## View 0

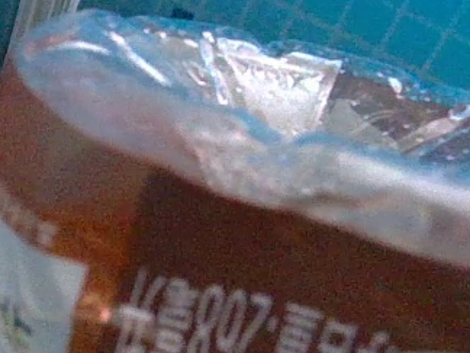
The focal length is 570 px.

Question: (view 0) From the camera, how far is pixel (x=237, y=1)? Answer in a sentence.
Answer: It's about 47.7 centimeters away.

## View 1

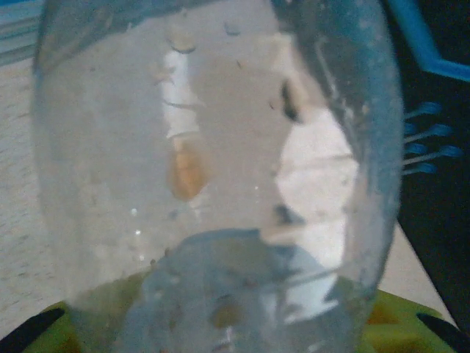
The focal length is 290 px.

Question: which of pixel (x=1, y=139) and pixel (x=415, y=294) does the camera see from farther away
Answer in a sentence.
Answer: Pixel (x=415, y=294), it's more distant.

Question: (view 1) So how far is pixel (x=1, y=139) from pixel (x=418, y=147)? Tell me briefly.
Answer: Estimated: 50.8 centimeters.

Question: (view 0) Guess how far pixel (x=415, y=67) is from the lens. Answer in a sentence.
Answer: It's about 45.3 centimeters away.

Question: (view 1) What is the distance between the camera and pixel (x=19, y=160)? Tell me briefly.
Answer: 21.5 centimeters, roughly.

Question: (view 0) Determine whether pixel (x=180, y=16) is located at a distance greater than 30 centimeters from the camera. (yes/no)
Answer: Yes

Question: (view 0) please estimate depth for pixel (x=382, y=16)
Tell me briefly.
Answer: 44.9 centimeters or so.

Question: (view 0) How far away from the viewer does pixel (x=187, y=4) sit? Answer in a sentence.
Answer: That's 49.0 centimeters.

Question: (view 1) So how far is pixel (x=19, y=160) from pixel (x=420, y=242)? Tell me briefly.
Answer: About 61.3 centimeters, straight-line.

